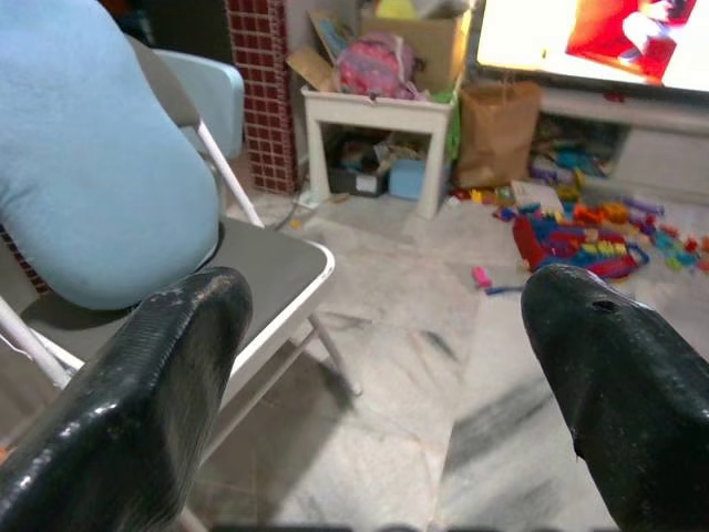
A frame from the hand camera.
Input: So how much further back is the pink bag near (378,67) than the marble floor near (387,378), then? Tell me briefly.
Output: 12.0 inches.
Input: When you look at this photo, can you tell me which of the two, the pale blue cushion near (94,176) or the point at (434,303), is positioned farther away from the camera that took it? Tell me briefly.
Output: That would be the point at (434,303).
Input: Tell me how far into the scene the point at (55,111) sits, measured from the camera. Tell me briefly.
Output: It's about 23.3 inches away.
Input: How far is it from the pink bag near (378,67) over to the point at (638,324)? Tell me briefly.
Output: 56.2 inches
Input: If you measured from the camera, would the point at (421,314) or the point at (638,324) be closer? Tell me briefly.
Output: I'd say the point at (638,324).
